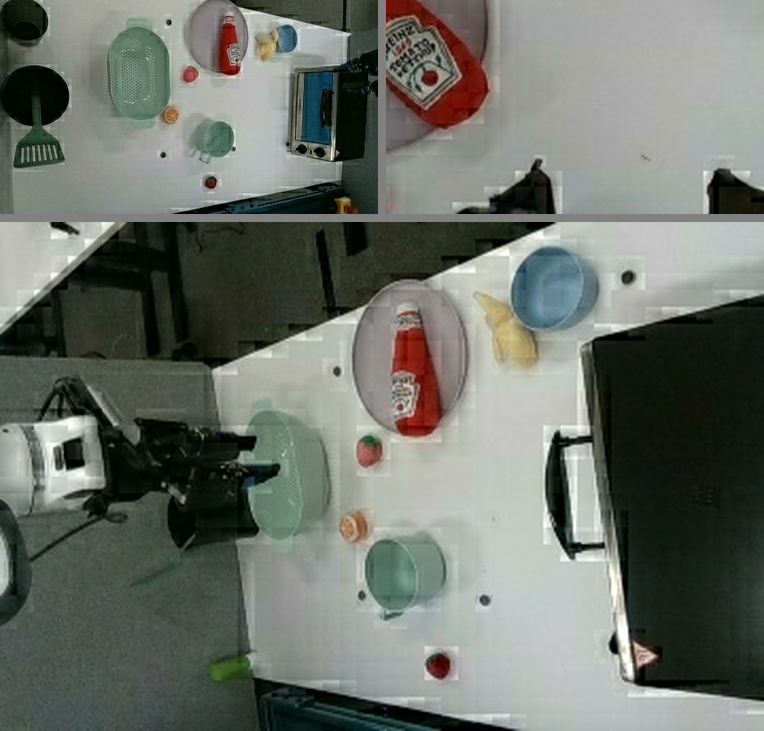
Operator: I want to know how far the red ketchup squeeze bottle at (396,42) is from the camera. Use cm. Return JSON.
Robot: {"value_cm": 46.1}
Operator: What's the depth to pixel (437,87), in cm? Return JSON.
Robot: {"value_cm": 46.4}
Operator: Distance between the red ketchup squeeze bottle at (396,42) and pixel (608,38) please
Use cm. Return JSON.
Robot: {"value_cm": 19.9}
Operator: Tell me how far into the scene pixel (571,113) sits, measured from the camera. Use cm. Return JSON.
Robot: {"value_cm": 55.9}
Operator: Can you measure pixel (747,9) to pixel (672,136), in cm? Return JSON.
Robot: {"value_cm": 13.6}
